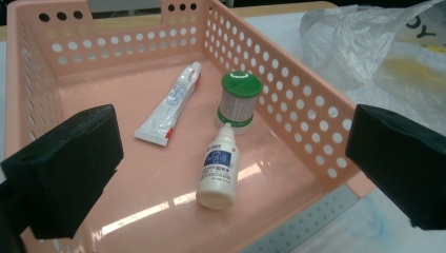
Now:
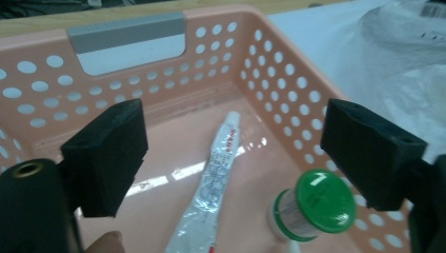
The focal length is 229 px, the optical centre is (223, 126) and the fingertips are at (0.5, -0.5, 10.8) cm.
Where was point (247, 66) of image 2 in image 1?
[207, 36]
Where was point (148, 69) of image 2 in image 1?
[137, 31]
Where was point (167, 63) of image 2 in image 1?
[150, 28]
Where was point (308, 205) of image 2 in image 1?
[229, 85]
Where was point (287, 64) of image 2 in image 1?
[233, 27]
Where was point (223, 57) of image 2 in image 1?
[190, 30]
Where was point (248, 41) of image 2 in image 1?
[206, 17]
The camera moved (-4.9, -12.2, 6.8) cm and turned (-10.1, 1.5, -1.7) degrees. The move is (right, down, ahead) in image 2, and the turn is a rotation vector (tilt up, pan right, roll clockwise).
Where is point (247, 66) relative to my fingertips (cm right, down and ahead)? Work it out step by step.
In image 1: (207, 36)
Lens distortion: small
Corrected for the turn = (207, 36) rotated by (10.1, -1.5, 1.7) degrees = (203, -15)
Shift in y = -15 − 66 = -81 px
Pixels from centre = -15 − 126 = -141 px
Depth = (focal length × move down − pixels from centre × move ahead) / shift = (229 × (-12.2) − (-141) × 6.8) / (-81) = (-2793.8 − (-958.8)) / (-81) = -1835 / (-81) = 22.7 cm
Right of the camera = (x − centre x) × depth / focal length = (247 − 223) × 22.7 / 229 = 2.4 cm
Down from the camera = (y − centre y) × depth / focal length = (66 − 126) × 22.7 / 229 = -5.9 cm
From the fingertips = (right, down, depth) − fingertips = (2.4, -5.9, 22.7) − (0.5, -0.5, 10.8) = (1.9, -5.4, 11.9) cm
If I closed now, would that point be between the fingertips? no
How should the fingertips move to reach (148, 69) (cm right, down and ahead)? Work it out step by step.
In image 1: (137, 31)
Lens distortion: small
Corrected for the turn = (137, 31) rotated by (10.1, -1.5, 1.7) degrees = (125, -25)
Shift in y = -25 − 69 = -94 px
Pixels from centre = -25 − 126 = -151 px
Depth = (focal length × move down − pixels from centre × move ahead) / shift = (229 × (-12.2) − (-151) × 6.8) / (-94) = (-2793.8 − (-1026.8)) / (-94) = -1767 / (-94) = 18.8 cm
Right of the camera = (x − centre x) × depth / focal length = (148 − 223) × 18.8 / 229 = -6.2 cm
Down from the camera = (y − centre y) × depth / focal length = (69 − 126) × 18.8 / 229 = -4.7 cm
From the fingertips = (right, down, depth) − fingertips = (-6.2, -4.7, 18.8) − (0.5, -0.5, 10.8) = (-6.7, -4.2, 8.0) cm
If I closed now, would that point be between the fingertips? no
